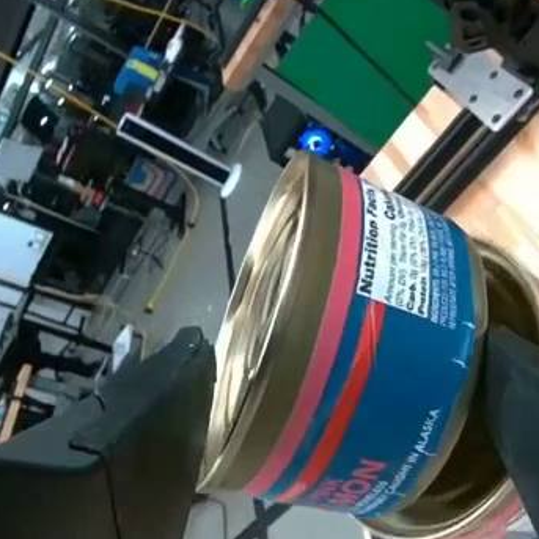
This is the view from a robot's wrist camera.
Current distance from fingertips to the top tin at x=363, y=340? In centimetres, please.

1.5

